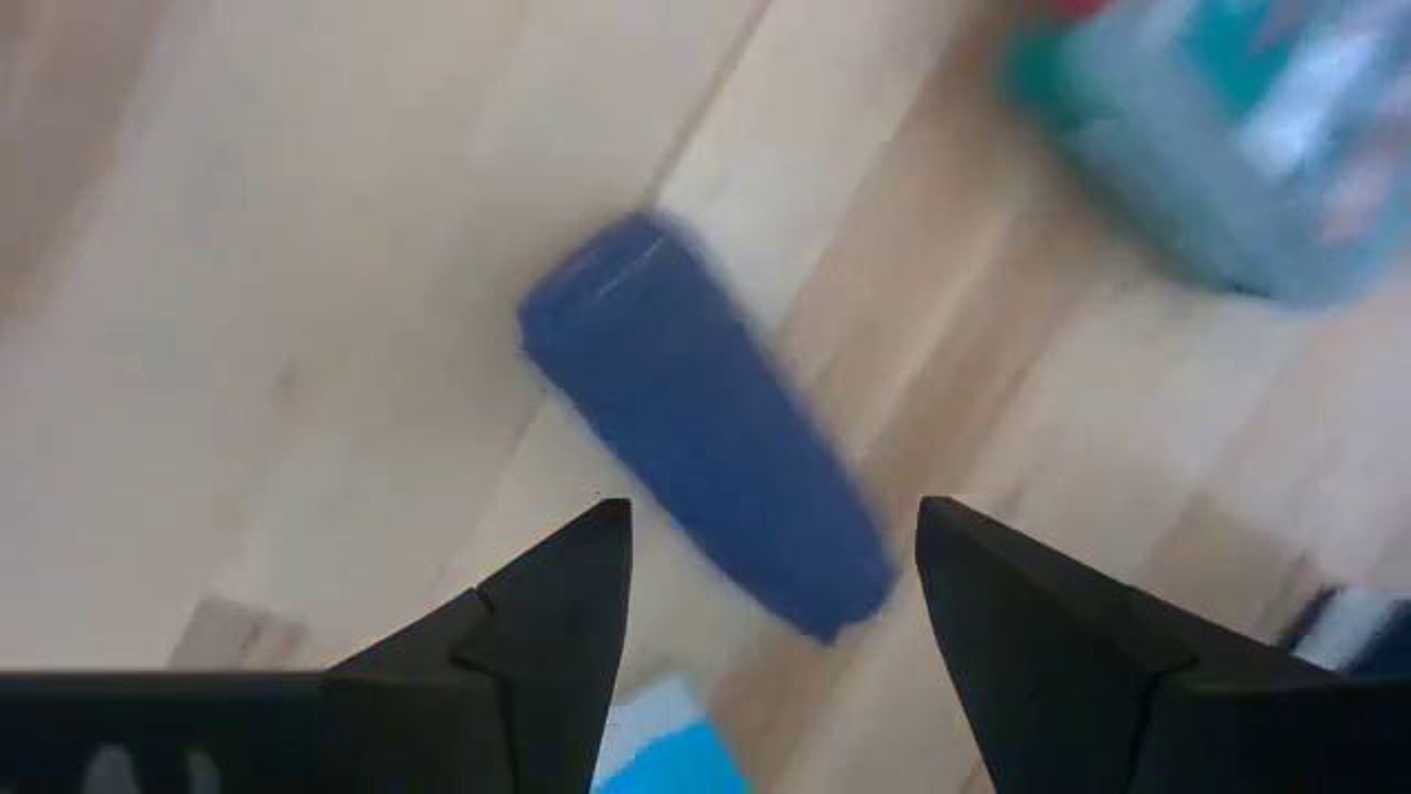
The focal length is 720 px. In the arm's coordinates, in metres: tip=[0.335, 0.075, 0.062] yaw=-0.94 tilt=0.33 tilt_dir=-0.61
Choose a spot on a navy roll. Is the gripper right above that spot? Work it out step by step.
Navy roll: at (706, 451)
Going straight down, the gripper lands at: (693, 438)
Offset right in the picture: about 0.003 m
Offset up in the picture: about -0.003 m
Picture right, in the arm's axes = (cos(yaw), sin(yaw)) = (cos(-0.94), sin(-0.94)) = (0.590, -0.808)
Picture up, in the arm's axes = (-sin(yaw), cos(yaw)) = (0.808, 0.590)
Move = offset right * picture right + offset up * picture up = 0.003 * (0.590, -0.808) + (-0.003) * (0.808, 0.590) = (-0.001, -0.004) m
Goal = tip + move = (0.335, 0.075) + (-0.001, -0.004) = (0.334, 0.071) m
Length of the move = sqrt((-0.001)^2 + (-0.004)^2) = 0.004 m
Lined up (within 0.02 m)? 0.004 < 0.02, so yes
